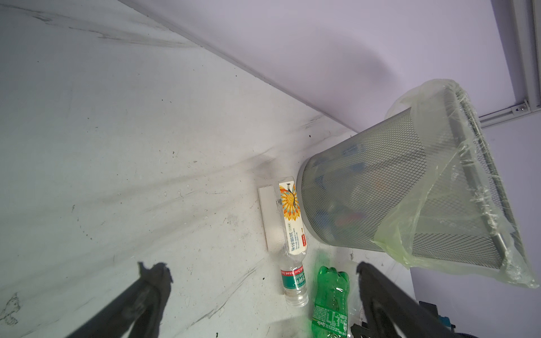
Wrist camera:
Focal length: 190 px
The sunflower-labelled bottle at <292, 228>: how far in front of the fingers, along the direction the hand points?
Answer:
7.0 inches.
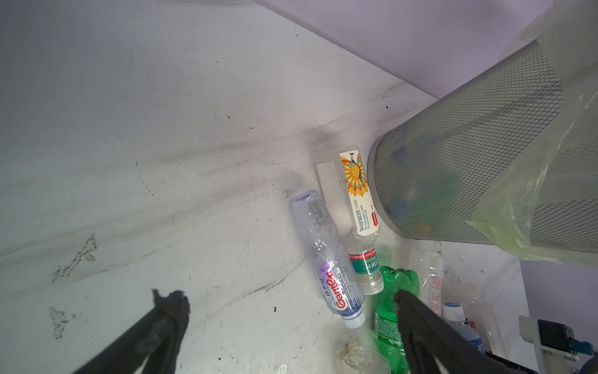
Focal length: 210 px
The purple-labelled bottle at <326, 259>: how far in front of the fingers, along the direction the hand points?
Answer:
5.6 inches.
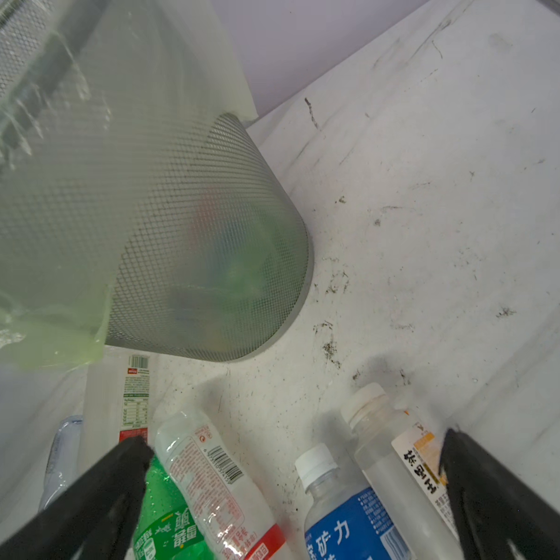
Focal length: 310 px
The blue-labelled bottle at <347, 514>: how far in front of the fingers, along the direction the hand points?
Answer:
2.4 inches.
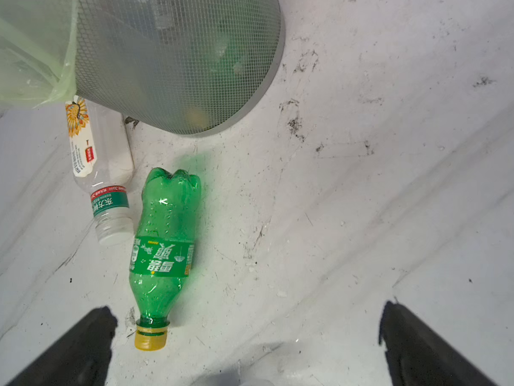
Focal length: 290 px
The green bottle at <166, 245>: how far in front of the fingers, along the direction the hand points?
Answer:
5.9 inches.
